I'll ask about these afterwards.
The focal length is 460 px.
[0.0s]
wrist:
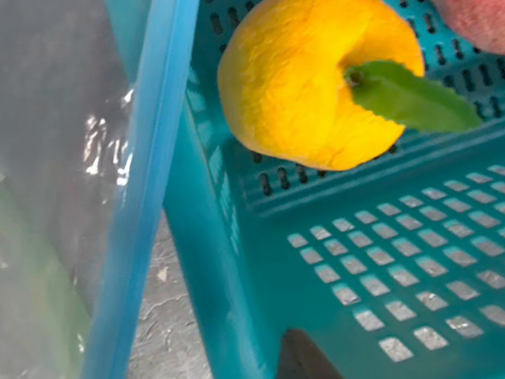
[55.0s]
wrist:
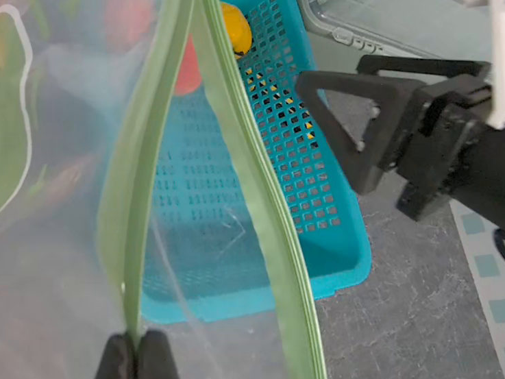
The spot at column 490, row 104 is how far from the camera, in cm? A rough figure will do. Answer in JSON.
{"result_cm": 30}

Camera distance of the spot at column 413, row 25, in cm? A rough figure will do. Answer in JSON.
{"result_cm": 60}

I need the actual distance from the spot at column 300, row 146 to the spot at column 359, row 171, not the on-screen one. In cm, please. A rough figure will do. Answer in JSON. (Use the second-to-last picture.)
{"result_cm": 7}

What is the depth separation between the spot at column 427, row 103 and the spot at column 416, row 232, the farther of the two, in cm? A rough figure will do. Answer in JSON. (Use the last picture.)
{"result_cm": 46}

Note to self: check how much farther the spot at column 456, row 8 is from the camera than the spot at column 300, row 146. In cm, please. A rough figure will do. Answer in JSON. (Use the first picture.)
{"result_cm": 4}

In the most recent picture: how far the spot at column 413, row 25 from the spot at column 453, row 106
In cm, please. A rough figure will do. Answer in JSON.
{"result_cm": 36}

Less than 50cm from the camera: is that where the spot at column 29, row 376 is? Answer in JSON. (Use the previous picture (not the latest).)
{"result": true}

